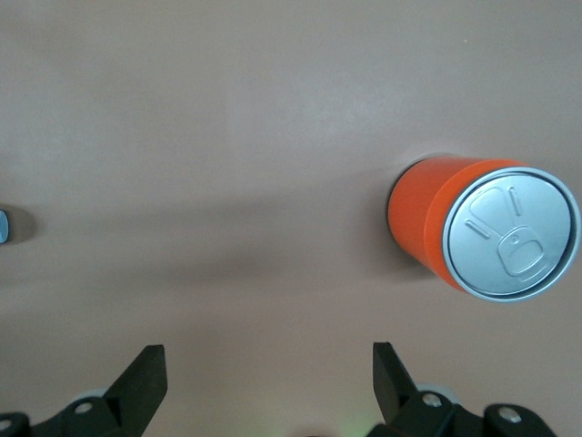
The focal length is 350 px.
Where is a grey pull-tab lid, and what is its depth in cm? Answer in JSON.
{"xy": [512, 227], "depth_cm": 41.0}
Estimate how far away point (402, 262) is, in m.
0.628
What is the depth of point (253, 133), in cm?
58.3
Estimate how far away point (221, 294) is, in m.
0.636
